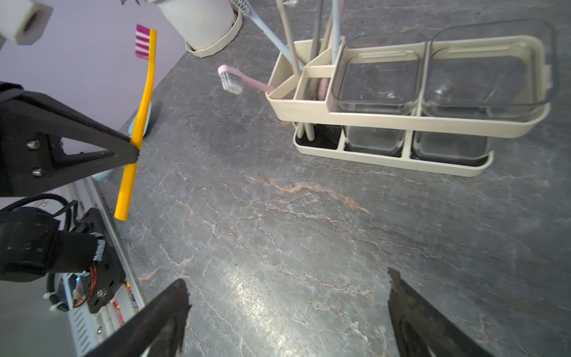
| depth to the point at (72,352) | 13.4 inches |
| depth to the toothbrush holder at (374,119) | 7.7 inches |
| depth to the point at (228,18) | 18.5 inches |
| depth to the point at (72,262) | 13.4 inches |
| depth to the point at (62,160) | 6.3 inches |
| depth to the point at (95,337) | 13.1 inches |
| farther from camera (the point at (426,100) vs the point at (189,112)) | the point at (189,112) |
